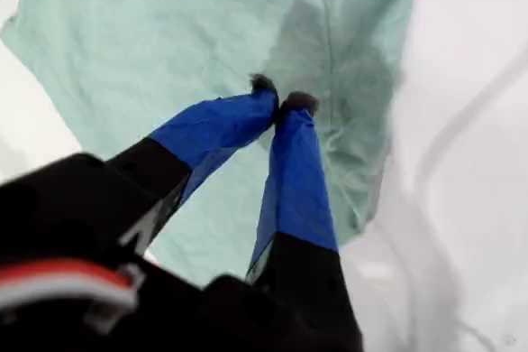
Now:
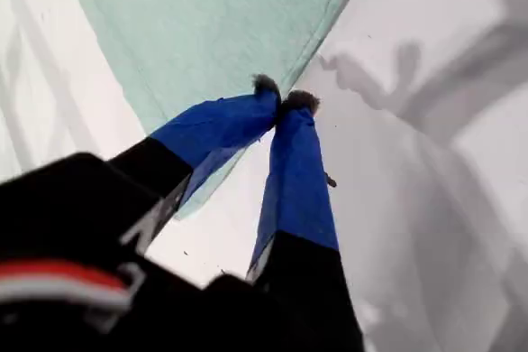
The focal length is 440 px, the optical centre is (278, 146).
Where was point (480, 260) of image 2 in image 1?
[427, 347]
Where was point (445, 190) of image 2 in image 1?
[412, 310]
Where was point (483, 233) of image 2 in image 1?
[430, 334]
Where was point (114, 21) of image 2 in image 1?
[129, 122]
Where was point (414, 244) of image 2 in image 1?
[389, 334]
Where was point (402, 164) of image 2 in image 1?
[387, 291]
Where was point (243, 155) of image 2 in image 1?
hidden
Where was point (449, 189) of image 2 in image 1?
[414, 309]
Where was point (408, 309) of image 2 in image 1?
out of view
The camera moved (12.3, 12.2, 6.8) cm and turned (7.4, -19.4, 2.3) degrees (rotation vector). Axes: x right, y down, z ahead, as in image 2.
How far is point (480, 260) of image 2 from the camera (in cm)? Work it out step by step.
Match in image 1: (427, 347)
Lens distortion: small
Without the rotation = (427, 347) rotated by (-7.4, 19.4, -2.3) degrees = (659, 464)
Disparity in y = 464 − 260 = 204 px
Pixels from centre = 464 − 146 = 318 px
Depth = (focal length × move down − pixels from centre × move ahead) ÷ disparity = (440 × 12.2 − 318 × 6.8) ÷ 204 = (5368 − 2162.4) ÷ 204 = 3205.6 ÷ 204 = 15.7 cm
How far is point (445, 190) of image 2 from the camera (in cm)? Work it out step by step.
Match in image 1: (412, 310)
Lens distortion: small
Without the rotation = (412, 310) rotated by (-7.4, 19.4, -2.3) degrees = (629, 410)
Disparity in y = 410 − 190 = 220 px
Pixels from centre = 410 − 146 = 264 px
Depth = (focal length × move down − pixels from centre × move ahead) ÷ disparity = (440 × 12.2 − 264 × 6.8) ÷ 220 = (5368 − 1795.2) ÷ 220 = 3572.8 ÷ 220 = 16.2 cm
